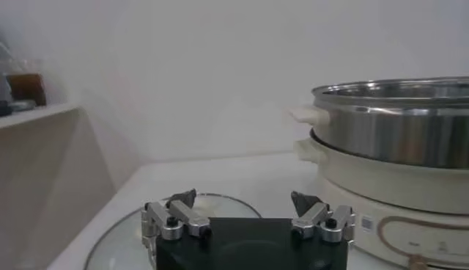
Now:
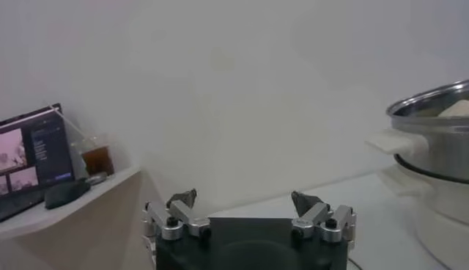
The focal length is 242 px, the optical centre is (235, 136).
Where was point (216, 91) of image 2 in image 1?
[171, 42]
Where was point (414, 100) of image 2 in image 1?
[337, 88]
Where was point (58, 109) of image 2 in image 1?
out of view
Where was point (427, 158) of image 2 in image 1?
[328, 131]
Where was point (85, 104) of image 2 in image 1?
[17, 20]
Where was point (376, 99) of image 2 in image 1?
[317, 85]
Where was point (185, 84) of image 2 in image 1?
[140, 26]
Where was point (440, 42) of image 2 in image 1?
[379, 47]
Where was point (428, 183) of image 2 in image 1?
[324, 152]
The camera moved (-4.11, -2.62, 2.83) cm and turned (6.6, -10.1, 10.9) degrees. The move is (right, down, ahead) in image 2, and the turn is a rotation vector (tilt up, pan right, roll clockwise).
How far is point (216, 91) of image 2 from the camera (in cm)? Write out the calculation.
Match in image 1: (171, 42)
Lens distortion: small
Without the rotation = (171, 42) rotated by (-6.6, 10.1, -10.9) degrees = (203, 84)
Shift in x = 203 - 216 = -13 px
Pixels from centre = 203 - 235 = -32 px
Depth = (focal length * move right - pixels from centre * move ahead) / shift = (242 * (-4.11) - (-32) * 2.83) / (-13) = (-994.62 - (-90.56)) / (-13) = -904.06 / (-13) = 69.5 cm
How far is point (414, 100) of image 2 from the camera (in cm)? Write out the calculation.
Match in image 1: (337, 88)
Lens distortion: small
Without the rotation = (337, 88) rotated by (-6.6, 10.1, -10.9) degrees = (379, 89)
Shift in x = 379 - 414 = -35 px
Pixels from centre = 379 - 235 = 144 px
Depth = (focal length * move right - pixels from centre * move ahead) / shift = (242 * (-4.11) - 144 * 2.83) / (-35) = (-994.62 - 407.52) / (-35) = -1402.14 / (-35) = 40.1 cm
